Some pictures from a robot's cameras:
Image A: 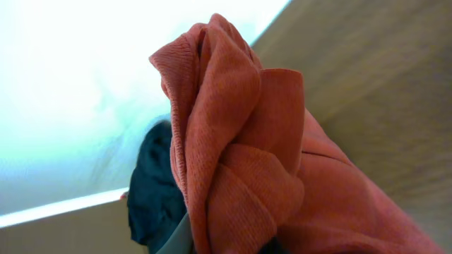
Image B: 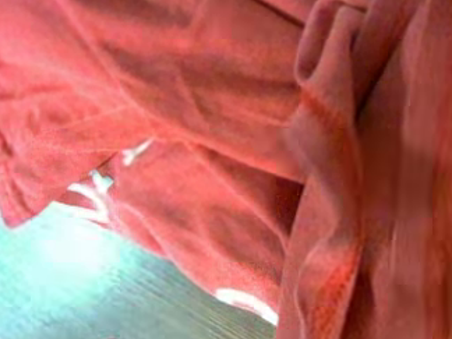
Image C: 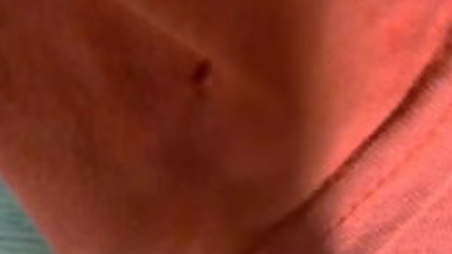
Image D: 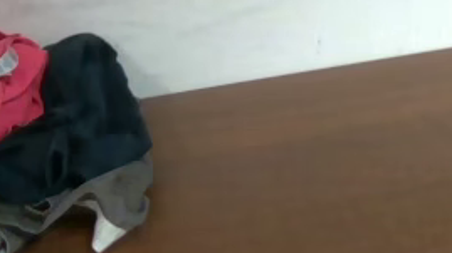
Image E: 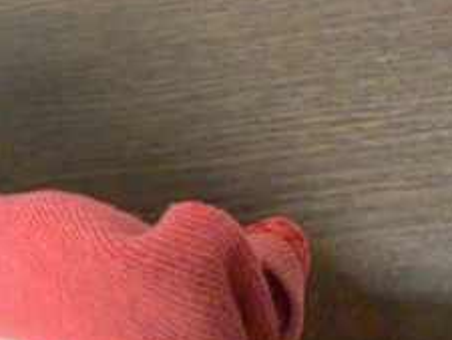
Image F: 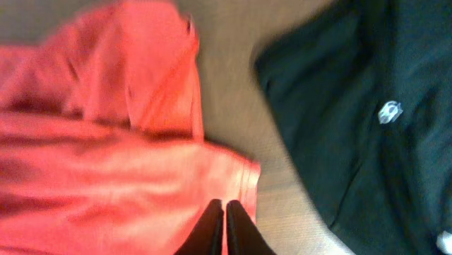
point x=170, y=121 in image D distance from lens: 568 mm
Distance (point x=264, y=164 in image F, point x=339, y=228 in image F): 84 mm
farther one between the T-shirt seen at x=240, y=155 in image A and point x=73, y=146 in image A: Point x=73, y=146 in image A
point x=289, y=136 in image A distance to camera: 91 mm
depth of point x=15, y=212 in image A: 597 mm
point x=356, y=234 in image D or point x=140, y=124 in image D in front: Point x=356, y=234 in image D
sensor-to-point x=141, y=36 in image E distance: 253 mm
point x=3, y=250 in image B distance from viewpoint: 293 mm
